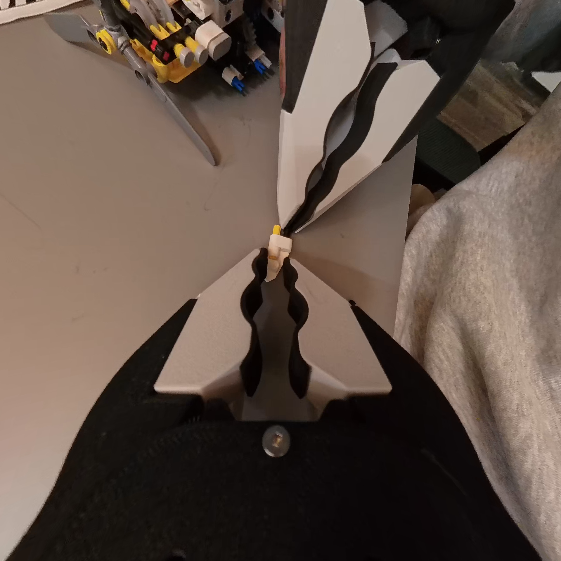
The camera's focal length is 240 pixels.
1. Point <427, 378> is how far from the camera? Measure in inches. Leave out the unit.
2.7
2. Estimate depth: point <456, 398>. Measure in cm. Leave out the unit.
15.0
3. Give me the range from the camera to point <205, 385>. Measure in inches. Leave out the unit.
2.5
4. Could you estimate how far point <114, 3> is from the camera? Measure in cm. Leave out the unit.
11.1
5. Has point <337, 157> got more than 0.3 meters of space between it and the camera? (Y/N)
N
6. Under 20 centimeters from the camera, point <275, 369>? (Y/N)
Y
